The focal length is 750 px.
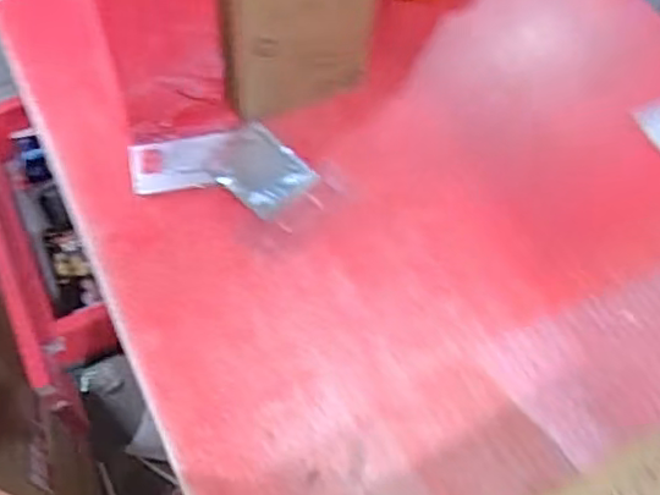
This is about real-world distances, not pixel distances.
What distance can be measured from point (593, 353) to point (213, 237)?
1.197ft

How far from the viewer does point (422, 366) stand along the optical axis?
68.5 centimetres

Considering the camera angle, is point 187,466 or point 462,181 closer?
point 187,466

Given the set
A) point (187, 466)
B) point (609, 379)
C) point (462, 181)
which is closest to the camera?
point (187, 466)

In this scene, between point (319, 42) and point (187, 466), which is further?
point (319, 42)

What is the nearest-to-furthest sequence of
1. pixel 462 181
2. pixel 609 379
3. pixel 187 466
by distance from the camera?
pixel 187 466 < pixel 609 379 < pixel 462 181

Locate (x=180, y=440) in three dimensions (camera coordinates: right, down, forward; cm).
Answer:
(-13.1, 16.7, 64.2)

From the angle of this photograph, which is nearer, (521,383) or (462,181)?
(521,383)

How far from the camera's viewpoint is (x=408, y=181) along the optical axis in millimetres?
779

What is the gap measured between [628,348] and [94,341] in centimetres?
53.2

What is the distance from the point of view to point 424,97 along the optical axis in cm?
82.5

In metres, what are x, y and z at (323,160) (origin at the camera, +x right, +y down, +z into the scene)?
(-0.010, -0.091, 0.791)

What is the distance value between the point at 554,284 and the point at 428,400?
0.168 metres

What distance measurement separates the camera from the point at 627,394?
0.687 meters

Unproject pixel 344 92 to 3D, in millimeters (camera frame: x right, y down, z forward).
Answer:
(12, -169, 822)

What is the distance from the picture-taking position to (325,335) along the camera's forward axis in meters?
0.695

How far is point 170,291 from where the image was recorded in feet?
2.339

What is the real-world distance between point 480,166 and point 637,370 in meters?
0.238

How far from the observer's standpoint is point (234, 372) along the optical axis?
26.60 inches

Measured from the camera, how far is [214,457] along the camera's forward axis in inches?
25.03

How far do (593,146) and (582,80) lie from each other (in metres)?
0.083

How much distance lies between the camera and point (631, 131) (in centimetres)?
82.6

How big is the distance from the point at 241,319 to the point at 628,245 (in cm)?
37.8
